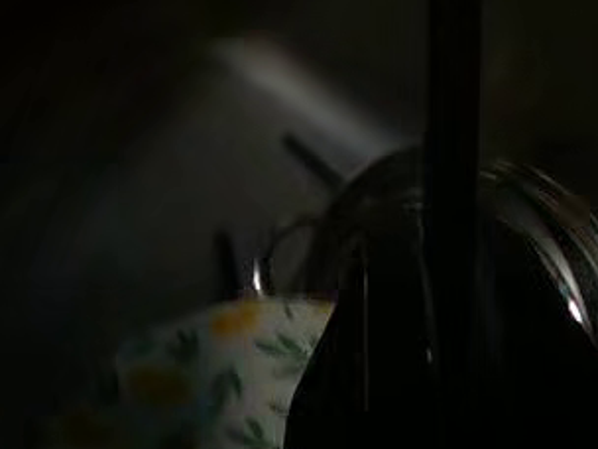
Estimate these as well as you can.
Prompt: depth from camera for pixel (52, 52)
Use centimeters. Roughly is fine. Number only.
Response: 36

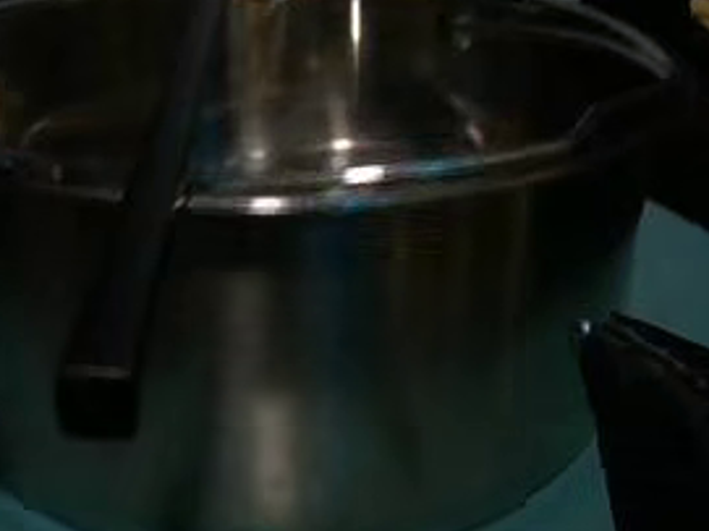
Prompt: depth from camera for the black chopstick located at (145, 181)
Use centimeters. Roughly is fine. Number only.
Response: 13

